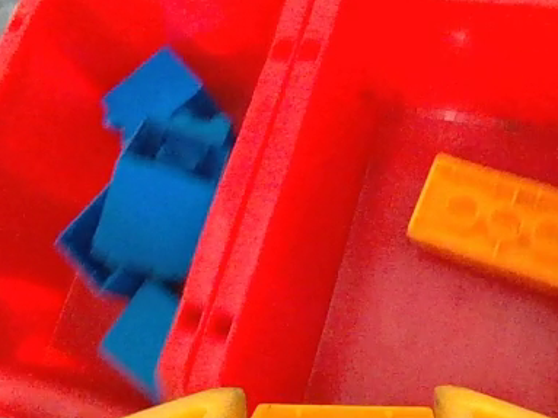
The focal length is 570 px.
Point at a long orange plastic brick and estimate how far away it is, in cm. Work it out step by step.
Position in the image: (501, 222)
Edges: (493, 272), (521, 178)
Apparent size = sqrt((521 - 493)^2 + (272 - 178)^2) = 98 px
Physical size: about 3.5 cm
Depth = focal length * physical size / apparent size = 570 * 3.5 / 98 = 20.4 cm
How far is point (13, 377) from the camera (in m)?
0.204
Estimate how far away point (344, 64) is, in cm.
19.7
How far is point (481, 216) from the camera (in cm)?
20.6
